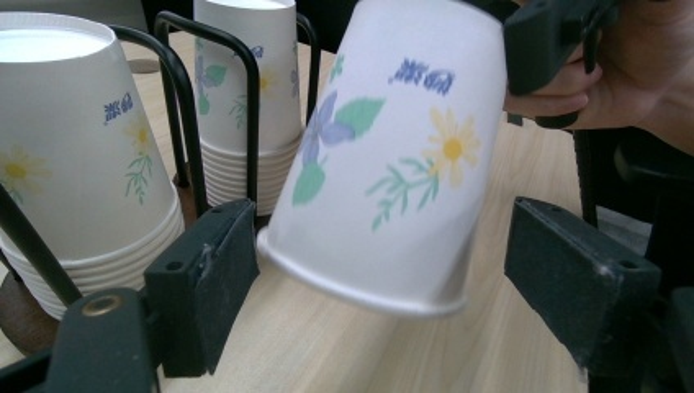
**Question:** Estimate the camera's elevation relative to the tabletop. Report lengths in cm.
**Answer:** The camera is at 19 cm.

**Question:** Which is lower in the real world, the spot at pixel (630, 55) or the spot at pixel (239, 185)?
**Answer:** It's the spot at pixel (239, 185).

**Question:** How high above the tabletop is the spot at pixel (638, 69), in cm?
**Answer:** It's 14 cm up.

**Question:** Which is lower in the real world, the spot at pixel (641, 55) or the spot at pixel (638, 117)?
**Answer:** The spot at pixel (638, 117) is lower.

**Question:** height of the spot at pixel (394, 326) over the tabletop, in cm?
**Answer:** Its height is 0 cm.

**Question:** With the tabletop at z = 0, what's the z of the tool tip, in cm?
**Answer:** I'd estimate 11 cm.

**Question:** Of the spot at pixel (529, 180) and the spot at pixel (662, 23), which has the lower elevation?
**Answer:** The spot at pixel (529, 180) is lower.

